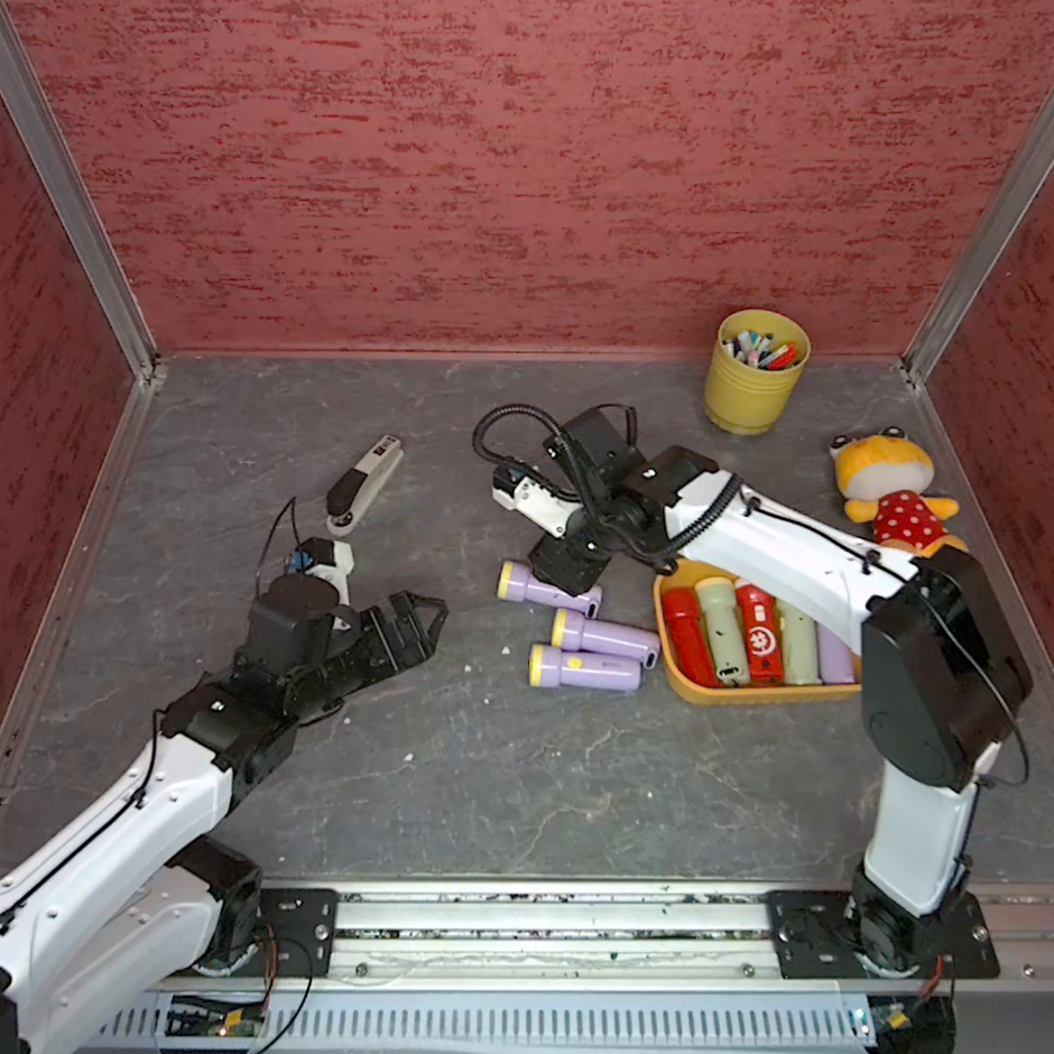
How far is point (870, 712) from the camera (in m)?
0.526
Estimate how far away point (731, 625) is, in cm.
92.5
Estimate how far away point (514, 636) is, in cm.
95.5
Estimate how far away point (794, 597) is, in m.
0.564
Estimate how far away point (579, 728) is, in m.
0.884
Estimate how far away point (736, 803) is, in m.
0.835
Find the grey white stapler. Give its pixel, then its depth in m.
(380, 463), 1.067 m
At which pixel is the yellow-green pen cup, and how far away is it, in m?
(756, 363), 1.050 m
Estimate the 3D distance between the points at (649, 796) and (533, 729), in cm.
13.7
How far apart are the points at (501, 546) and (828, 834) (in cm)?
47.1
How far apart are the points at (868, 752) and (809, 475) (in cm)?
36.9
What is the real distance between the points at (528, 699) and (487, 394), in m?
0.465
